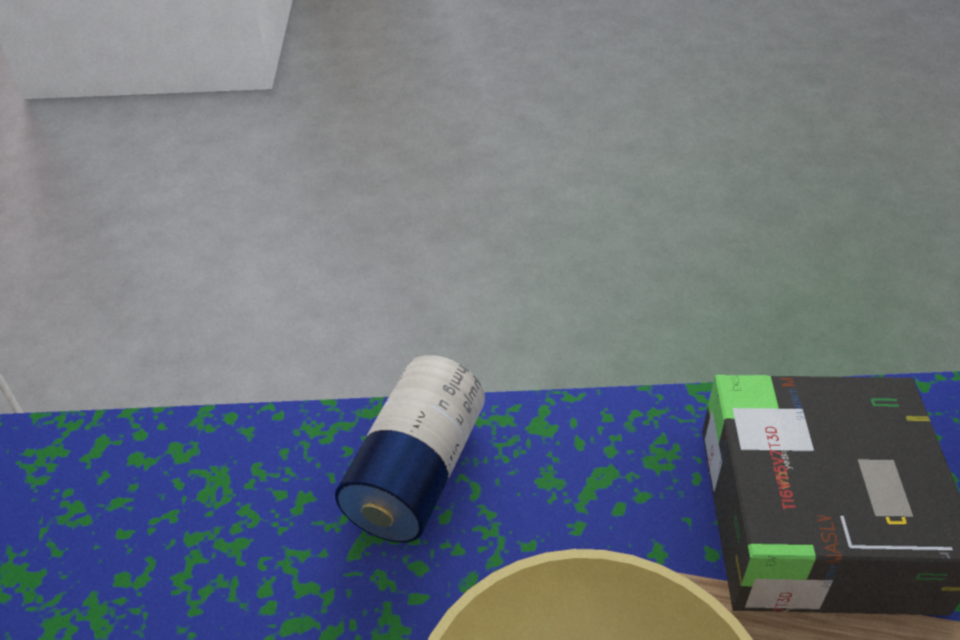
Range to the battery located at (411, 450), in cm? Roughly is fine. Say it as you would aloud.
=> Thirty-one centimetres
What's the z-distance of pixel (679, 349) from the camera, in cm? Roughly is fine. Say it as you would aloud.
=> One hundred fifty-two centimetres
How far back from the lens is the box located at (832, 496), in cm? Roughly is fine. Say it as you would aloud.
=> Twenty-nine centimetres
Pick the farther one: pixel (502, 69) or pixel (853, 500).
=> Pixel (502, 69)
